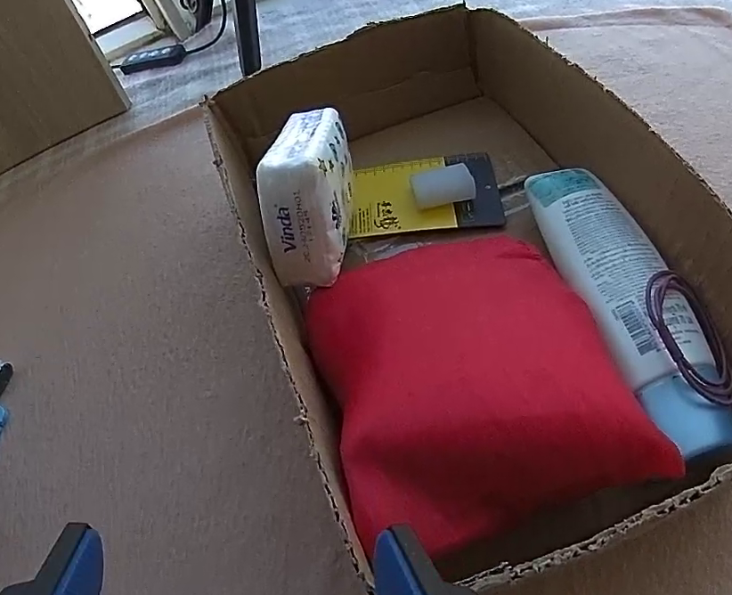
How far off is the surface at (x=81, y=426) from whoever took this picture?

24.7 cm.

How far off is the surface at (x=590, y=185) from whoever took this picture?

23.4 cm.

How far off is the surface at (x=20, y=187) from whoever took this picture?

40.2 cm.

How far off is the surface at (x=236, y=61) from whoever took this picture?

42.8 cm.

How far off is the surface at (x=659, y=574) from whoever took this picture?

16.7 cm.

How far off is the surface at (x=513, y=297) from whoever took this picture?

18.9 cm.

